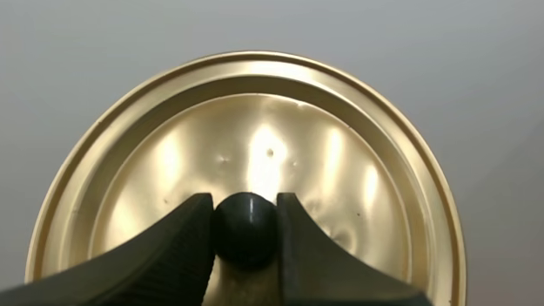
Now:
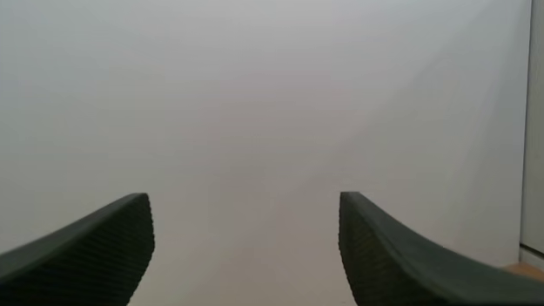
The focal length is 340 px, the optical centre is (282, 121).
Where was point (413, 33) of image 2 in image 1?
[541, 52]
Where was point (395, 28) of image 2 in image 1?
[516, 52]
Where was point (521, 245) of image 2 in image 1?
out of view
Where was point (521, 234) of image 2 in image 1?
out of view
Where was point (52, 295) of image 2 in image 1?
on the gripper
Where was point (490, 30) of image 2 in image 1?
out of view
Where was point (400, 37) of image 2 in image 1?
[523, 60]
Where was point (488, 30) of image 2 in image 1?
out of view
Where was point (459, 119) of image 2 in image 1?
out of view
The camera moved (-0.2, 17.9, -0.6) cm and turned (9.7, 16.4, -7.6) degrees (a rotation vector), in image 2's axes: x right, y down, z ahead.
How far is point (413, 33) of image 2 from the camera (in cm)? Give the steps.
Same point in image 1: (541, 52)
Lens distortion: small
Corrected for the turn = (541, 52) rotated by (-9.7, -16.4, 7.6) degrees = (412, 140)
Parallax in y = 140 - 33 = 107 px
Pixels from centre = 140 - 121 = 19 px
Depth = (focal length * move down - pixels from centre * move ahead) / parallax = (340 * 17.9 - 19 * (-0.6)) / 107 = (6086 - (-11.4)) / 107 = 6097.4 / 107 = 57.0 cm
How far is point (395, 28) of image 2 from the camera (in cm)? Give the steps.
Same point in image 1: (516, 52)
Lens distortion: small
Corrected for the turn = (516, 52) rotated by (-9.7, -16.4, 7.6) degrees = (394, 137)
Parallax in y = 137 - 28 = 109 px
Pixels from centre = 137 - 121 = 16 px
Depth = (focal length * move down - pixels from centre * move ahead) / parallax = (340 * 17.9 - 16 * (-0.6)) / 109 = (6086 - (-9.6)) / 109 = 6095.6 / 109 = 55.9 cm
